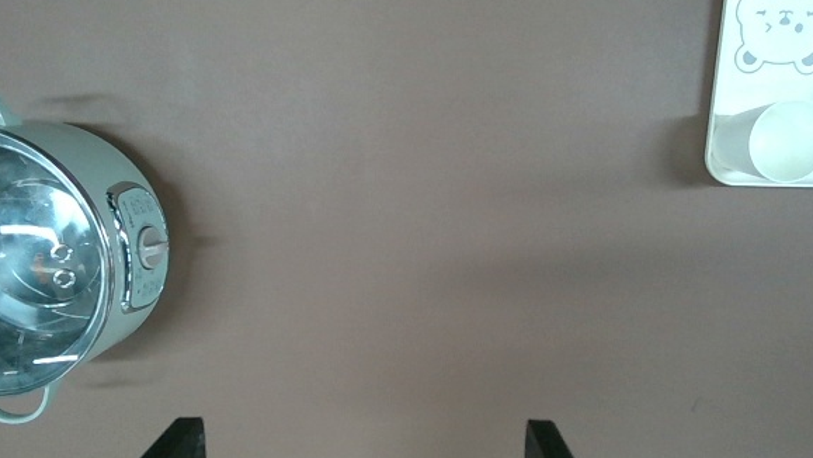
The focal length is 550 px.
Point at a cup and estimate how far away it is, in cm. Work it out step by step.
Pixel: (777, 142)
Opposite edges: (767, 106), (778, 181)
Apparent size = sqrt((778 - 767)^2 + (181 - 106)^2) = 76 px
Real size ≈ 7.2 cm
Distance = focal length * real size / apparent size = 550 * 7.2 / 76 = 52.1 cm
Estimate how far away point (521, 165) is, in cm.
58.3
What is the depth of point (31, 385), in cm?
48.2
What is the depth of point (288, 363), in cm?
62.3
